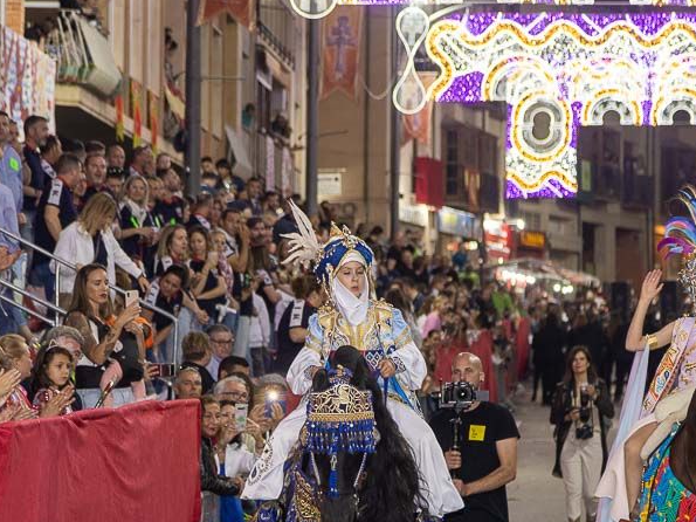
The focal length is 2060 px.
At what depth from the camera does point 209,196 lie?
2319 cm

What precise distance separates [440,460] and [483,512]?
2.09 metres

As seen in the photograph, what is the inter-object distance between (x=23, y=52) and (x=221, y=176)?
3564 millimetres

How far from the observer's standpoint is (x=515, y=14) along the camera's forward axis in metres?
39.3

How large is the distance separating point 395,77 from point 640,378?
170ft

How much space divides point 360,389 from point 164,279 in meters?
9.18

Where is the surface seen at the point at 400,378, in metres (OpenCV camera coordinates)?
(0.25, 0.56, 9.86)

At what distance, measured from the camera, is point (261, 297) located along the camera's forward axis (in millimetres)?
22108

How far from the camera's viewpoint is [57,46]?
28670mm

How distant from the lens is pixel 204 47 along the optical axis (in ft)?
140

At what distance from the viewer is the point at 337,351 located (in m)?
9.30

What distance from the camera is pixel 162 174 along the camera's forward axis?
73.7 ft

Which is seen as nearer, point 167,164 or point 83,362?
point 83,362

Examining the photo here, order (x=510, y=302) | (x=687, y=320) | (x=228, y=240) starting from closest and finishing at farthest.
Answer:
(x=687, y=320) < (x=228, y=240) < (x=510, y=302)

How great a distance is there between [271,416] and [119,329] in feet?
4.00

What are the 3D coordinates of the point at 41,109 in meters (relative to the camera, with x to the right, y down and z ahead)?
(-3.99, -1.97, 26.97)

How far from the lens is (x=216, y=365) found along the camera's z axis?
731 inches

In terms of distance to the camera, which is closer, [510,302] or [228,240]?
[228,240]

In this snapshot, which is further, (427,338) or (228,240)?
(427,338)

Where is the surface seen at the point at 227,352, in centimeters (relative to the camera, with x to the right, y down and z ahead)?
(-104, 79, 1784)

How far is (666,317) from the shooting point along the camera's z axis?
41295 millimetres

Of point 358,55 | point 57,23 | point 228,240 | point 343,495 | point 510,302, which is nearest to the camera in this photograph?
point 343,495

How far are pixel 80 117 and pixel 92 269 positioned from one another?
16.3 metres
